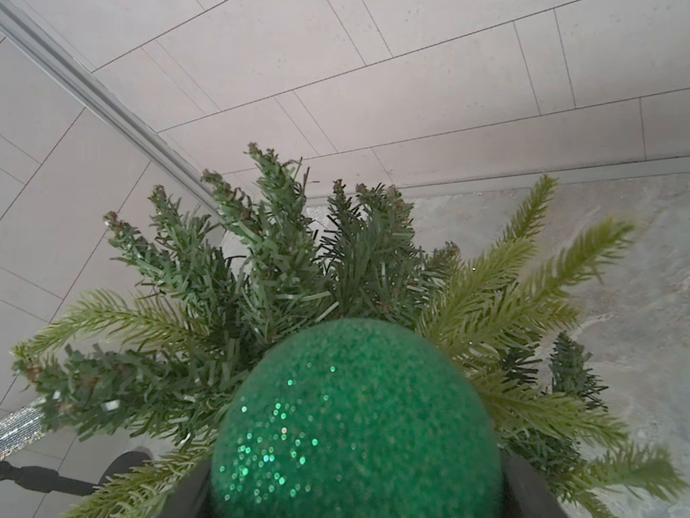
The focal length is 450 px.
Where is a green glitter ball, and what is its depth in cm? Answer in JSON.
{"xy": [355, 468], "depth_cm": 7.0}
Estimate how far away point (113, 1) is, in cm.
57.1
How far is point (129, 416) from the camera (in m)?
0.144
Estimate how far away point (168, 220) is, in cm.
20.6
